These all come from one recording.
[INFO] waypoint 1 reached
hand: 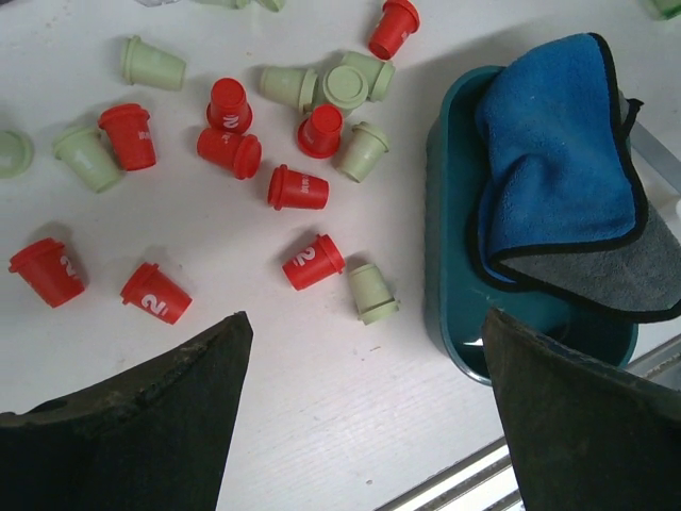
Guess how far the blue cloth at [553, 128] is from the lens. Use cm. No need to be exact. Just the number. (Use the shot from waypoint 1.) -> 31
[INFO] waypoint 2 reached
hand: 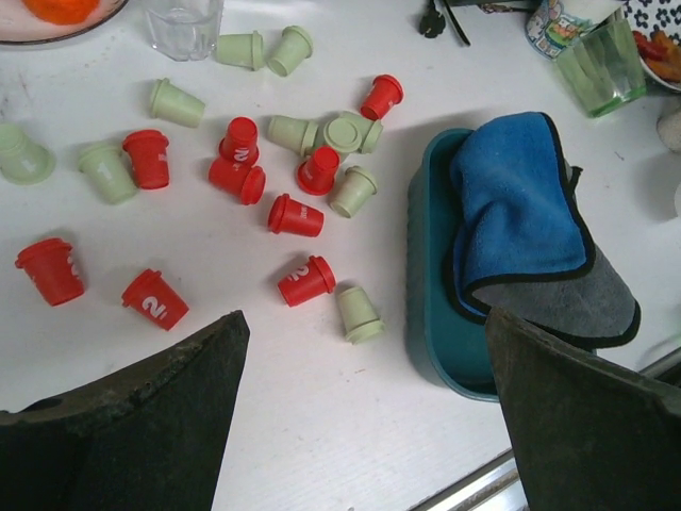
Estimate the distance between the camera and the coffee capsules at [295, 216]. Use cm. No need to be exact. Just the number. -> 36
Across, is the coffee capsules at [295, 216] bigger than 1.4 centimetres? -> yep
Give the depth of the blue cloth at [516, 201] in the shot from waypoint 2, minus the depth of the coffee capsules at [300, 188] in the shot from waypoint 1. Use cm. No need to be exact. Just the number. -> 5
